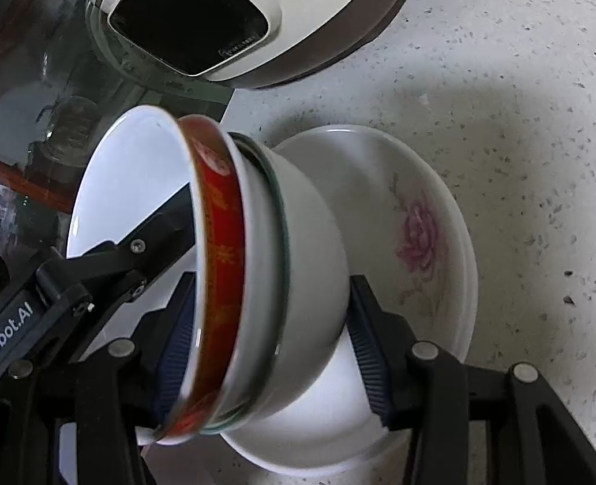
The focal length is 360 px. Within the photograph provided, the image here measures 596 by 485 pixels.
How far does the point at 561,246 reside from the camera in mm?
111

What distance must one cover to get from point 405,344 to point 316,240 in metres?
0.040

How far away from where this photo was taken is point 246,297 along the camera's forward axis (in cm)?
8.6

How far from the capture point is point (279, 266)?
0.094 m

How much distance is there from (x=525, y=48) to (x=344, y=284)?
0.152 metres

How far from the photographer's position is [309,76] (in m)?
0.254

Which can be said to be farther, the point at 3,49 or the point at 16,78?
the point at 16,78

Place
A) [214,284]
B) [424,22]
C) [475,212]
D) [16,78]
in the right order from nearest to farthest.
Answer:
[214,284]
[475,212]
[424,22]
[16,78]

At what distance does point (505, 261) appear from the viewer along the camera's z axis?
127 millimetres

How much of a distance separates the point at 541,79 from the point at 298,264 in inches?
5.74

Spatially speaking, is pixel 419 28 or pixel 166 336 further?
pixel 419 28

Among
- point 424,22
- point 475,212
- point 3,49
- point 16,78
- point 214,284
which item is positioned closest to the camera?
point 214,284

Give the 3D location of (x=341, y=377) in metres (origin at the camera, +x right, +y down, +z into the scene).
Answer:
(0.021, 0.064, 0.157)

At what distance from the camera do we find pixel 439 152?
0.162 m

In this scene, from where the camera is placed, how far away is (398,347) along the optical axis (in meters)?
0.089

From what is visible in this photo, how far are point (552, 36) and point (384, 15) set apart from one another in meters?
0.117

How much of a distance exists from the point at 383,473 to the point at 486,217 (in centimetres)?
12.1

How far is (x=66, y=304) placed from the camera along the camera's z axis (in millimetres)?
92

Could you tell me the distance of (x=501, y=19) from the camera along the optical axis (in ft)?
0.480

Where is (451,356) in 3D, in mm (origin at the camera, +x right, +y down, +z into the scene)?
(39, 30, 82)

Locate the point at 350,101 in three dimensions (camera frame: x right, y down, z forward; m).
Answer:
(0.035, -0.091, 0.216)

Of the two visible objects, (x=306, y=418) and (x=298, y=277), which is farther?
(x=306, y=418)

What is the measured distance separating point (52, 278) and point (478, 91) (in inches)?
7.89
